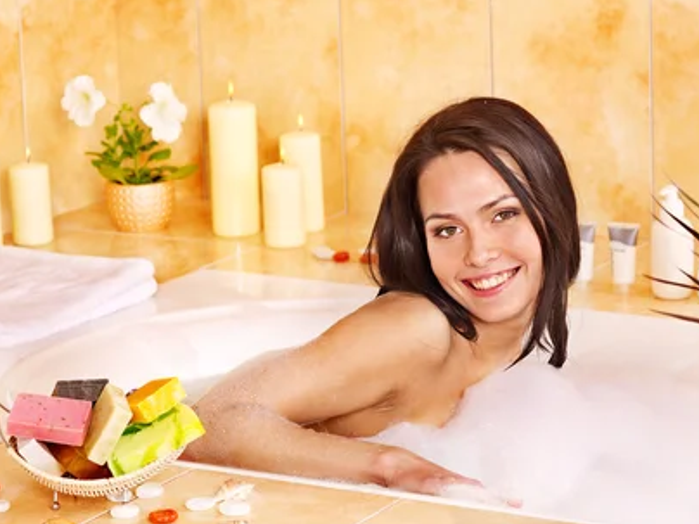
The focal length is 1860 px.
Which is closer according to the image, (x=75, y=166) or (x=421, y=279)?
(x=421, y=279)

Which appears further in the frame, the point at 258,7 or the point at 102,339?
the point at 258,7

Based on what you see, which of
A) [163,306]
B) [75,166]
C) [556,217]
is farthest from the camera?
[75,166]

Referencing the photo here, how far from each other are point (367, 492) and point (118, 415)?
0.30 m

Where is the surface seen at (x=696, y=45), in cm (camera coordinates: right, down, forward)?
(59, -37, 316)

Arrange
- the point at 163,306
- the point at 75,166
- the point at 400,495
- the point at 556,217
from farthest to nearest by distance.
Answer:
1. the point at 75,166
2. the point at 163,306
3. the point at 556,217
4. the point at 400,495

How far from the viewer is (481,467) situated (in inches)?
102

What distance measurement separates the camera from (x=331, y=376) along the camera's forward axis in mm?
2483

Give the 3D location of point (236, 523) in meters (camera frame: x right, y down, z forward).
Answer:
(-0.12, 0.29, 2.05)

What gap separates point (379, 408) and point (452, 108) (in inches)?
17.1

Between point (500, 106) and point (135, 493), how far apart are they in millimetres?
771

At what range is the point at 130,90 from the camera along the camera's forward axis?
12.3 feet

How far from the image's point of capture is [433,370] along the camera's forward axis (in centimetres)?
262

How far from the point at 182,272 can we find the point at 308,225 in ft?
1.06

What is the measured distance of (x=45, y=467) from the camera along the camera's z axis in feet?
7.02

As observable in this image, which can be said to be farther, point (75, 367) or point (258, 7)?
point (258, 7)

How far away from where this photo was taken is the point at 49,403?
2075mm

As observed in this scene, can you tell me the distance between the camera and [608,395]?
2.79 m

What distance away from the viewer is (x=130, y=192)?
347 cm

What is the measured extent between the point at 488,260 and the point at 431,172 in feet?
0.46

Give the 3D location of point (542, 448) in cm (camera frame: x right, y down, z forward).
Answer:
(28, 27, 265)

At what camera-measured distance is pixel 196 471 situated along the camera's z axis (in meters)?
2.22

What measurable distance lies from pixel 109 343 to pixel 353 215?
2.72 feet
